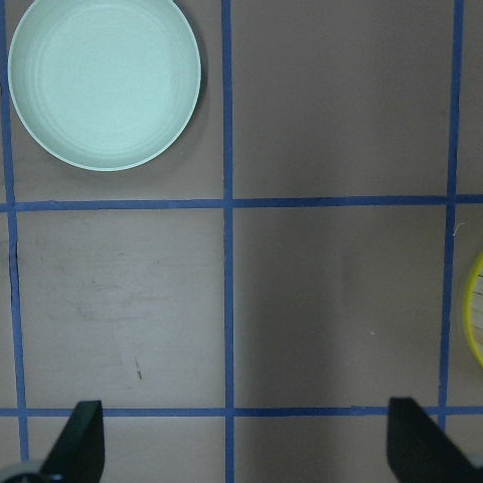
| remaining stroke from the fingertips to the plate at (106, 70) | 36.0 cm |
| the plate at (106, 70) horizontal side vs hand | Left |
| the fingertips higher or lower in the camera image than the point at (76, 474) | Higher |
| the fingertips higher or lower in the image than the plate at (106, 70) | Lower |
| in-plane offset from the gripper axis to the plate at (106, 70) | 11.9 cm left and 20.5 cm up |
